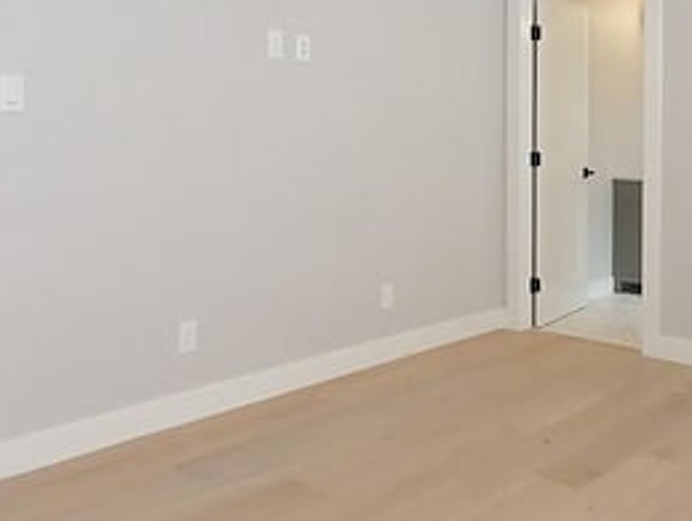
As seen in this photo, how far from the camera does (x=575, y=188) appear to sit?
5.36m

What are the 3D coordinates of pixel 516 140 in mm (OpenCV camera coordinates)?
(1057, -743, 4907)

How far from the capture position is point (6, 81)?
298 cm

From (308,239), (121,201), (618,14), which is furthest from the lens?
(618,14)

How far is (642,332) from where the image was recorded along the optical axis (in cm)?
462

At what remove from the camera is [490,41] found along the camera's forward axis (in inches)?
190

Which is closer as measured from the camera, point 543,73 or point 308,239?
point 308,239

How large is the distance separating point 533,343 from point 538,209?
0.84 meters

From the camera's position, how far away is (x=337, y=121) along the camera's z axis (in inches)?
160

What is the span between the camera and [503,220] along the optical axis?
5056 mm

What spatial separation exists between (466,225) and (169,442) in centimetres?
216

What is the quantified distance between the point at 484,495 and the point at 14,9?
2.35m

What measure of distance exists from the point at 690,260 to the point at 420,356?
1525 mm

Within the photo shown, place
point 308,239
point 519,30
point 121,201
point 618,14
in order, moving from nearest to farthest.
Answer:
1. point 121,201
2. point 308,239
3. point 519,30
4. point 618,14

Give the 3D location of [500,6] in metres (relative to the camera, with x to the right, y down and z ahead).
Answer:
(0.96, -1.57, 4.84)

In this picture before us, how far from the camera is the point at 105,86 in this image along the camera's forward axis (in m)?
3.23

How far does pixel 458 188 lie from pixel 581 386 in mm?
1374

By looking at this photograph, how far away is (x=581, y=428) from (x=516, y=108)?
2.16m

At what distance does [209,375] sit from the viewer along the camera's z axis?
12.2 ft

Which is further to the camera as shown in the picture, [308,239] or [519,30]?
[519,30]

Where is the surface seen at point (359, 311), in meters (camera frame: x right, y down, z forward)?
(0.09, 0.24, 4.31)

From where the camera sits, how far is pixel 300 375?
13.3 ft

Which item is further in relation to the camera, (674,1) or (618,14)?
(618,14)
